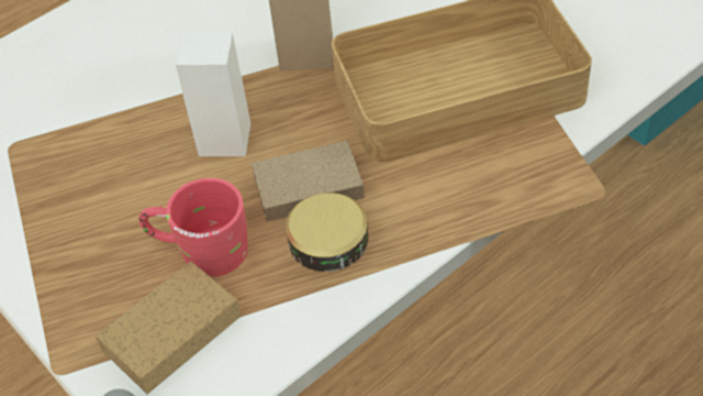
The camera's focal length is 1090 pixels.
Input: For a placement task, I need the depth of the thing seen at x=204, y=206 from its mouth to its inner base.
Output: around 2.8 in
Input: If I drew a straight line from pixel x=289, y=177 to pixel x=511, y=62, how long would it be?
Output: around 12.7 in
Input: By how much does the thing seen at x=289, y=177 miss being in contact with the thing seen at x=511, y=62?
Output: around 0.8 in
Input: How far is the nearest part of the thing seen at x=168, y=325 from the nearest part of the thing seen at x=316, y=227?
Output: around 3.3 in
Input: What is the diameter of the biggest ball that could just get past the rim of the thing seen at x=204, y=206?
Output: around 2.8 in
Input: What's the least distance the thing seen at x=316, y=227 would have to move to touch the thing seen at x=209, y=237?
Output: around 1.6 in
